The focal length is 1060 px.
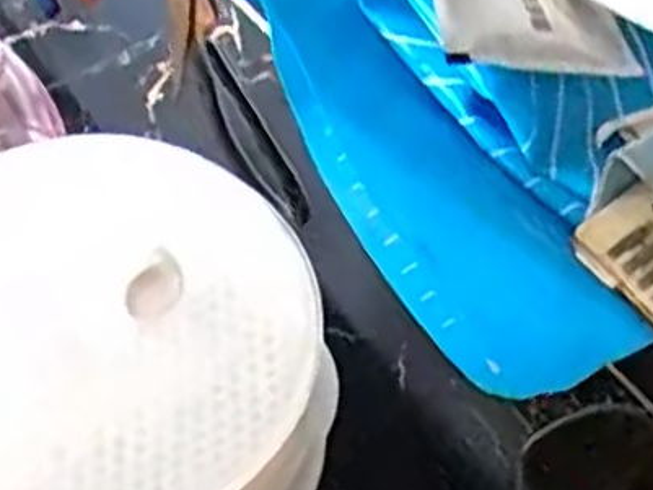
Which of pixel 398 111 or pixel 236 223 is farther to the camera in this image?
pixel 236 223

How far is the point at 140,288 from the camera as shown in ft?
1.390

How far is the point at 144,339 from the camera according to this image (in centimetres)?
42.6

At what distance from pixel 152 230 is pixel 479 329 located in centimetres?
16.9

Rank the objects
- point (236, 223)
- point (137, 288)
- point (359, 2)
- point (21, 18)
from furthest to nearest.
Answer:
point (21, 18), point (236, 223), point (137, 288), point (359, 2)

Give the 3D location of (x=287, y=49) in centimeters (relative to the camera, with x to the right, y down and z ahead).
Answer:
(-1.3, -6.3, 34.4)

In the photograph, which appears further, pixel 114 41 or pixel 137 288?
pixel 114 41

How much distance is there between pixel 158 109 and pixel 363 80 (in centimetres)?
37.7

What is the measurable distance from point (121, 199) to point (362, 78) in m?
0.139

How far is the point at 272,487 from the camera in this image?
17.76 inches

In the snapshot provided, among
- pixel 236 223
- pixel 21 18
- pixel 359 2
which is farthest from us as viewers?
pixel 21 18

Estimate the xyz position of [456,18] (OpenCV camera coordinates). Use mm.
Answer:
(39, -68, 321)

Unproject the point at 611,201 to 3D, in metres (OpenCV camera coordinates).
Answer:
(0.081, -0.012, 0.306)

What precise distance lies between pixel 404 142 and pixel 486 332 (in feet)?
0.217

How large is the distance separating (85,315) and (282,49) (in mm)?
141

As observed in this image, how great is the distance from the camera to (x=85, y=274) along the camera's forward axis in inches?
16.22

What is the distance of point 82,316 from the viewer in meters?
0.415

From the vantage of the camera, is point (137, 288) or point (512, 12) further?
point (137, 288)

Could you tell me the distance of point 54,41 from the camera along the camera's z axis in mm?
750

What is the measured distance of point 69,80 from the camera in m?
0.728

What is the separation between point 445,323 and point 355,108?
75 millimetres

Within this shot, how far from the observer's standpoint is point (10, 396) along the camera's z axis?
0.419 metres

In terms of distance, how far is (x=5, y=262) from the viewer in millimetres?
409
